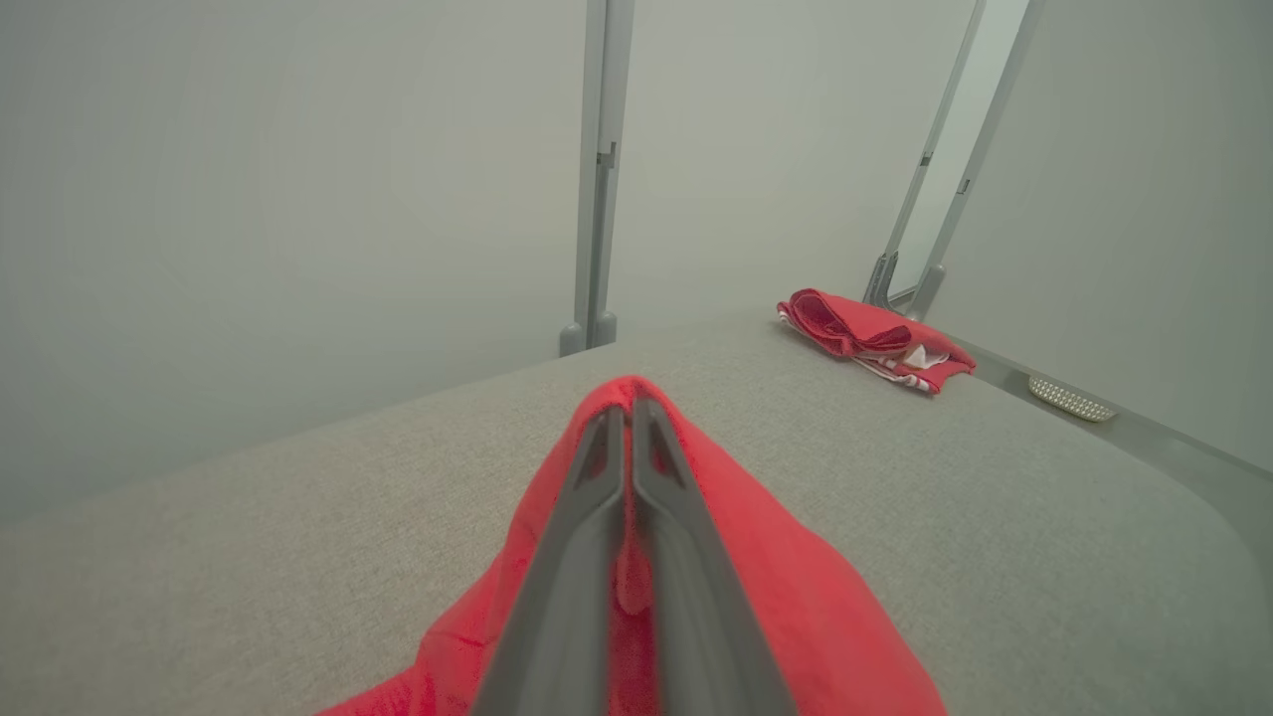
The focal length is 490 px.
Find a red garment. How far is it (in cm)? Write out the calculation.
Position in the image: (855, 329)
Endpoints: (785, 302), (961, 372)
Apparent size = √((961 − 785)² + (372 − 302)²) = 189 px
Physical size ≈ 18.2 cm
Depth = focal length × physical size / apparent size = 490 × 18.2 / 189 = 47.2 cm
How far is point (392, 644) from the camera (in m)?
0.195
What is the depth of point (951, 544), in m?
0.275
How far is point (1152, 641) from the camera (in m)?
0.244
